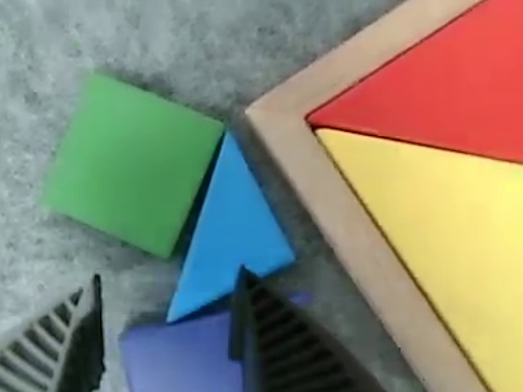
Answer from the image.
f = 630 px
Check whether the width of the green square is under 80 millimetres. (yes/no)
yes
